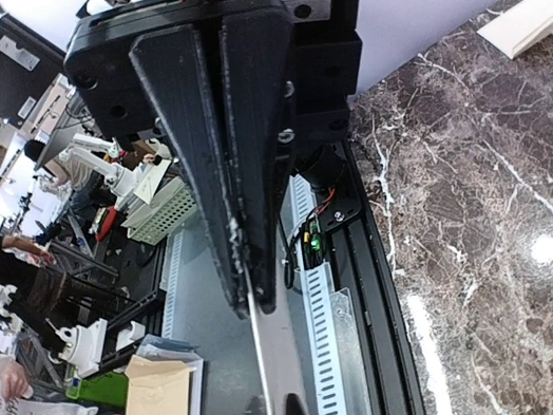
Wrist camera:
[INFO] 3D dist point x=113, y=204 to the envelope near x=541, y=13: 119 inches
[INFO] point x=414, y=86 depth estimate: 22 inches
[INFO] closest to lens, the envelope near x=541, y=13 or point x=32, y=315: The envelope near x=541, y=13
[INFO] depth to point x=113, y=204: 112 inches
[INFO] distant one of point x=206, y=192, point x=6, y=163: Point x=6, y=163
